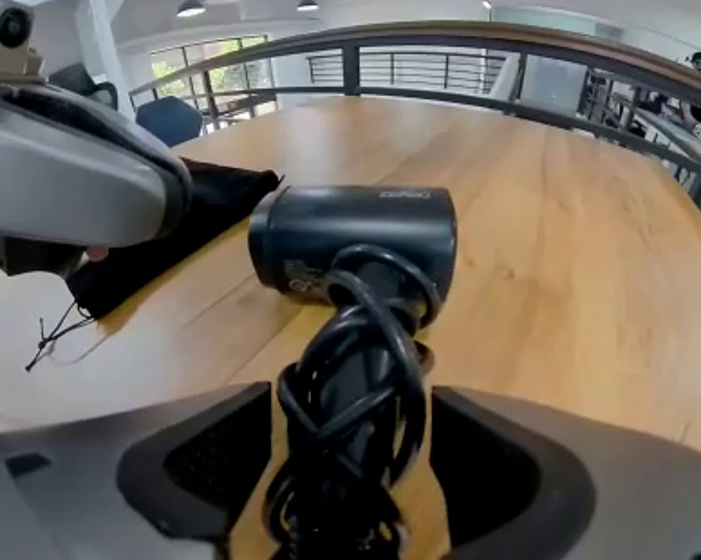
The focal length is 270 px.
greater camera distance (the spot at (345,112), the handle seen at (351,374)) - the spot at (345,112)
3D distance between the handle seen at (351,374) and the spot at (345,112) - 661 mm
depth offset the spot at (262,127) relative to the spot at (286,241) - 413 mm
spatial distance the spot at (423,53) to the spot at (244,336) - 6475 mm
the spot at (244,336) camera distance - 167 mm
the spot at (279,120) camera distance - 593 mm
